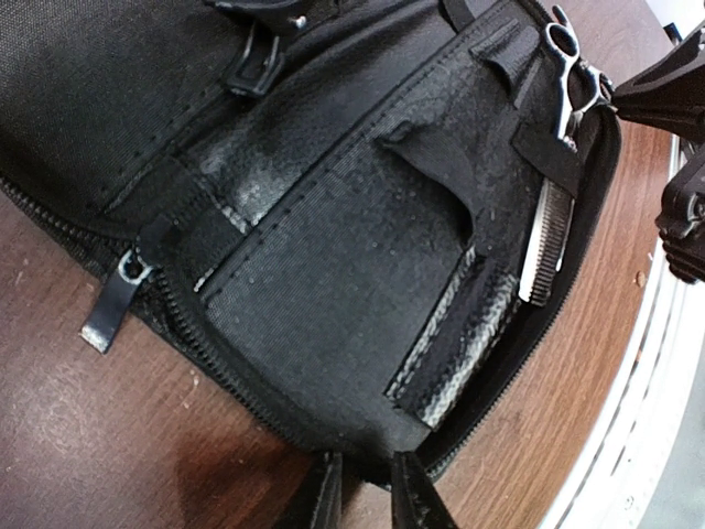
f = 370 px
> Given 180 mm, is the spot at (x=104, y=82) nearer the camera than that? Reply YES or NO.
YES
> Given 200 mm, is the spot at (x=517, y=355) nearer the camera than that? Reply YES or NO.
YES
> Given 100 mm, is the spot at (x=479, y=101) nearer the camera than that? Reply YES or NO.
NO
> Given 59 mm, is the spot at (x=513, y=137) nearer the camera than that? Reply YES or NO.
NO
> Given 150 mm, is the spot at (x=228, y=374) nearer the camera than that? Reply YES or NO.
YES
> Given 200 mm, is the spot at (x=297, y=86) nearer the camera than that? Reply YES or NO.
YES
